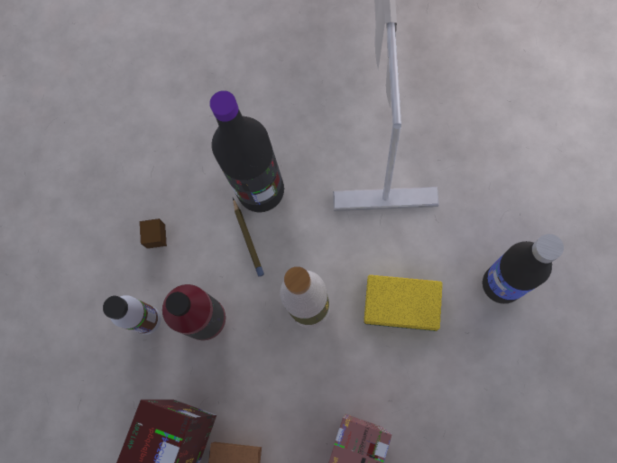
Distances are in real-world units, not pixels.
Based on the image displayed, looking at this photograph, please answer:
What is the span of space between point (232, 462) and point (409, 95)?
62.2 centimetres

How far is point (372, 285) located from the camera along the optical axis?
92.4cm

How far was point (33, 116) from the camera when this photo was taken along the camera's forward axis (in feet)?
3.485

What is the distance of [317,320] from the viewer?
0.884 meters

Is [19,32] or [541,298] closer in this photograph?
[541,298]

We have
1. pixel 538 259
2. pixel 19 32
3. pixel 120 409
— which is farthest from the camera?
pixel 19 32

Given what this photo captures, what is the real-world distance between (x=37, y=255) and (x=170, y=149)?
10.60 inches

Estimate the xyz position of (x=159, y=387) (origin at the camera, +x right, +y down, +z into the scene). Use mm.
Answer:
(-221, 231, 931)

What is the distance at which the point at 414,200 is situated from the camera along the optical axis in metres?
0.966

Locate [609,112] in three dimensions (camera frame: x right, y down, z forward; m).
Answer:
(0.470, -0.186, 0.994)

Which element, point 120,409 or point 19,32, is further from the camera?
point 19,32

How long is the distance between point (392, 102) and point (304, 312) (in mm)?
280

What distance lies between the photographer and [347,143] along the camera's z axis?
101.1 centimetres

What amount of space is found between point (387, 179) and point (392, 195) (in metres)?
0.097

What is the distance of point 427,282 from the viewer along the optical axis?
3.019 ft

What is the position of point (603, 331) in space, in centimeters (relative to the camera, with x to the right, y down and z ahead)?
(42.3, 14.3, 90.9)

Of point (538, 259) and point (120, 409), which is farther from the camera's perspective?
point (120, 409)

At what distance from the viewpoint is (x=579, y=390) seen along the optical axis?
2.921ft

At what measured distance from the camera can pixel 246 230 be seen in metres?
0.975

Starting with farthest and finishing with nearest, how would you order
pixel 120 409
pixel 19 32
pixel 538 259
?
pixel 19 32 → pixel 120 409 → pixel 538 259

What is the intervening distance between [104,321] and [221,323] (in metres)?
0.188

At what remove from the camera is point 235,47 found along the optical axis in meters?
1.070

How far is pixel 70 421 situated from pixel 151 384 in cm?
12.9
